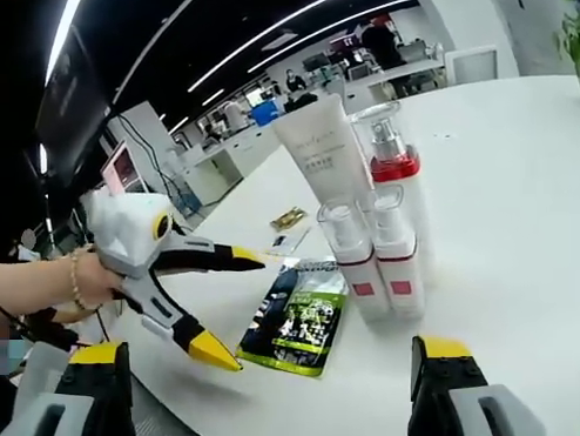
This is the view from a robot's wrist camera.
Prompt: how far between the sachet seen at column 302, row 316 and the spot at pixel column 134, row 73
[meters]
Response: About 4.414 meters.

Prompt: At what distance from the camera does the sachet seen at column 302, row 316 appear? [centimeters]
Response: The depth is 25.3 centimeters.

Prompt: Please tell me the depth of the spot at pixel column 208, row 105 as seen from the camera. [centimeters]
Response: Approximately 510.2 centimeters.

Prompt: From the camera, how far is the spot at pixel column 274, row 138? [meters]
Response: It's roughly 2.686 meters from the lens.

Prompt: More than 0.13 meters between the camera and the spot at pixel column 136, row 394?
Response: yes

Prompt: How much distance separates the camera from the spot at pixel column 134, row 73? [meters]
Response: It's roughly 2.931 meters from the lens.

